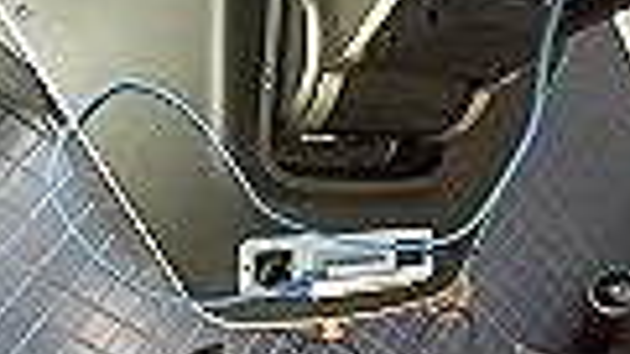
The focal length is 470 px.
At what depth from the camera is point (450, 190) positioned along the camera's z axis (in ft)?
1.683

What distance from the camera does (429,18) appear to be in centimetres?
31.6

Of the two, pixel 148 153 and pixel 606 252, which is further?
pixel 606 252

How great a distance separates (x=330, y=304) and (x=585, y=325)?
3.756ft

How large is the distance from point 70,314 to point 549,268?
1.070m

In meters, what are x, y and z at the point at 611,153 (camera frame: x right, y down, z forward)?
(0.756, -0.060, 1.228)

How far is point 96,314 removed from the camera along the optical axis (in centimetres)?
67.0

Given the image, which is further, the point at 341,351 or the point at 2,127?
the point at 341,351

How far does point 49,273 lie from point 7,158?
6.59 inches

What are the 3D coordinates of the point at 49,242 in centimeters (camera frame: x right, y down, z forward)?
(-36.8, 9.0, 62.5)

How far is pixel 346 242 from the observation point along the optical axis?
44.8cm

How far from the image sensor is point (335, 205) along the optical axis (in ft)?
1.455

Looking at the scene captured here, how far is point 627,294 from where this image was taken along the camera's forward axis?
1.206m

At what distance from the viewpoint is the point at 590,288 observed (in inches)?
48.92

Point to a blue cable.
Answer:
(54, 190)

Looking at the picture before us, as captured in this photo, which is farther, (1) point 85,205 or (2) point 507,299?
(2) point 507,299

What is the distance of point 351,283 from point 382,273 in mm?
38

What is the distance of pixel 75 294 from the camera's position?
65.2cm
